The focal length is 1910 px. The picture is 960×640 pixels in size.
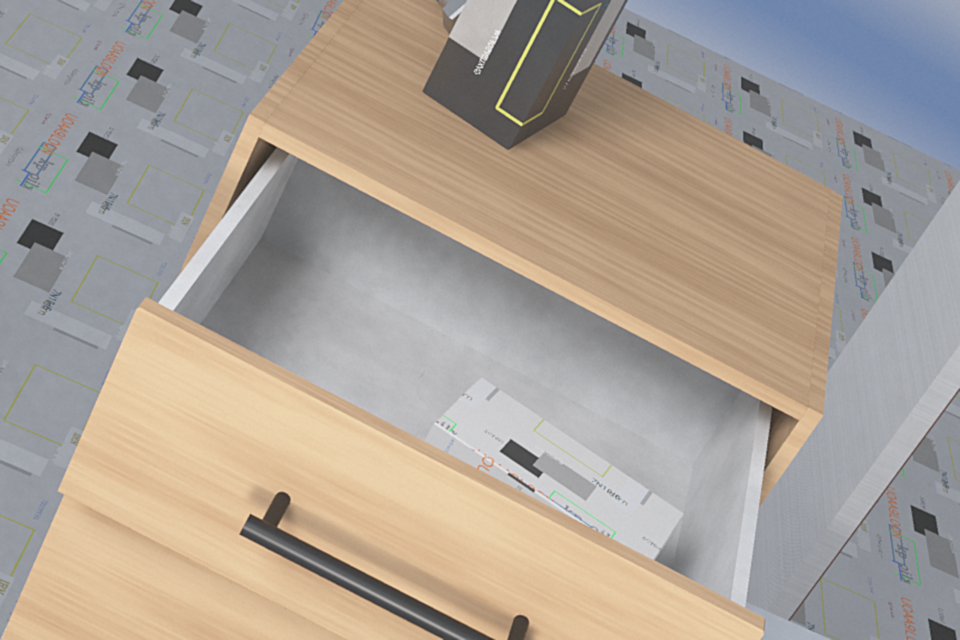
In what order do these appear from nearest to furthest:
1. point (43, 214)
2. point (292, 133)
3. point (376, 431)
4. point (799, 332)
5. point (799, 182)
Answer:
point (376, 431) < point (292, 133) < point (799, 332) < point (799, 182) < point (43, 214)

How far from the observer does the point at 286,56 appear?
4494 mm

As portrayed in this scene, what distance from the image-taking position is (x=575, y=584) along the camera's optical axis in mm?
890

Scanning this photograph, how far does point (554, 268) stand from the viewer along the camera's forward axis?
1043 mm

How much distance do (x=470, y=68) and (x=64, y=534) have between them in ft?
1.194

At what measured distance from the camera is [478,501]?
87.9 cm

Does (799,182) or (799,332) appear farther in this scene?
(799,182)

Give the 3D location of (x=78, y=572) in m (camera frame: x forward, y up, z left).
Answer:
(0.981, -0.130, 0.207)

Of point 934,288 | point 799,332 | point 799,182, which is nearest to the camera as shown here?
point 799,332

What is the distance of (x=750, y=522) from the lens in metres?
0.992

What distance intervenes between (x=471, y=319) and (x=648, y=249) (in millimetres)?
132

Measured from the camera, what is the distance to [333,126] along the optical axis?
1.061 metres

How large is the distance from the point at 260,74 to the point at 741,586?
11.646ft

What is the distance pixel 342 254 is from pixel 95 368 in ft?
7.097

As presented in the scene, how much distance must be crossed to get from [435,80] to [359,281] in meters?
0.137

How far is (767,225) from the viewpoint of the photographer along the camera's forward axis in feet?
3.971

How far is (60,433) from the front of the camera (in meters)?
3.089

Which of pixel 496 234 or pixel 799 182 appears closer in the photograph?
pixel 496 234

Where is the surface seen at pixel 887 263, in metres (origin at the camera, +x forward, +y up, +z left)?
(5.072, 0.150, -1.084)

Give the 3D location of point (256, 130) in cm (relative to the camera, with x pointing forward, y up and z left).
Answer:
(103.3, 10.3, 12.1)

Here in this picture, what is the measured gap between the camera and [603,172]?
116.6 centimetres

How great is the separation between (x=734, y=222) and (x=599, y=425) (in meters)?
0.153

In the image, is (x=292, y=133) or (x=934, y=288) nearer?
(x=292, y=133)
